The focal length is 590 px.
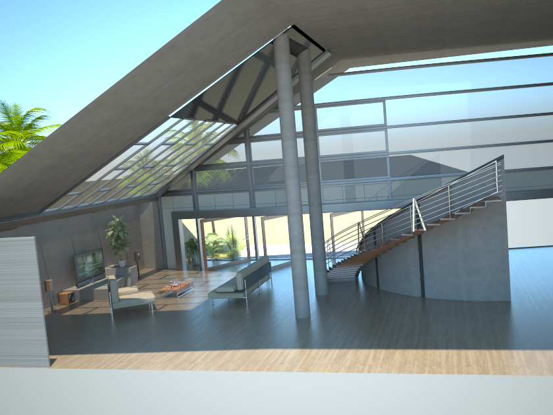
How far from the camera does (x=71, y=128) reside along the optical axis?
12136 millimetres

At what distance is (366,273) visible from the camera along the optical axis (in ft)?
57.6

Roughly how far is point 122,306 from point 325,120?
912 cm

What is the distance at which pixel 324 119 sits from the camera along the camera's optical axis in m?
20.2

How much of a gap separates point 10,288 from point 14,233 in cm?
494

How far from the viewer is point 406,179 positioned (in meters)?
19.7

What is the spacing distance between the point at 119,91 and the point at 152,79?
74 centimetres

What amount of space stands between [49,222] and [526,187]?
15466 mm

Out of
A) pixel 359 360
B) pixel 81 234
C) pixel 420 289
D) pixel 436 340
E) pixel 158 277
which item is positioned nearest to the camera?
pixel 359 360

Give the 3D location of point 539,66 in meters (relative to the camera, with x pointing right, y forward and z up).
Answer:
(8.66, 18.93, 4.65)

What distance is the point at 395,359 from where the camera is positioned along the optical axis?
11048 millimetres

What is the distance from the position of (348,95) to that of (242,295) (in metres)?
7.98

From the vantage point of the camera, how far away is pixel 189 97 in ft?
47.6

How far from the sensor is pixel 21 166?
41.1 feet

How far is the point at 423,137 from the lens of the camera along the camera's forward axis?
64.1 feet

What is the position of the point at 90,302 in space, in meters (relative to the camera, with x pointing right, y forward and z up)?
(-5.77, 18.41, -2.95)

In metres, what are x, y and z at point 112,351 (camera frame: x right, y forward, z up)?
(-3.64, 13.17, -3.20)

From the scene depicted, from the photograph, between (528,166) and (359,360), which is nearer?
(359,360)

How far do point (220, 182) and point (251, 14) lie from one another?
10.5 metres

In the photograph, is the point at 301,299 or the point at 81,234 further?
the point at 81,234

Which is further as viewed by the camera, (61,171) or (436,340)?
(61,171)

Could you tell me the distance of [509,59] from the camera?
1899 cm

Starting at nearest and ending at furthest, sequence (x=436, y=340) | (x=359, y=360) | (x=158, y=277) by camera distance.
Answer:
(x=359, y=360) < (x=436, y=340) < (x=158, y=277)
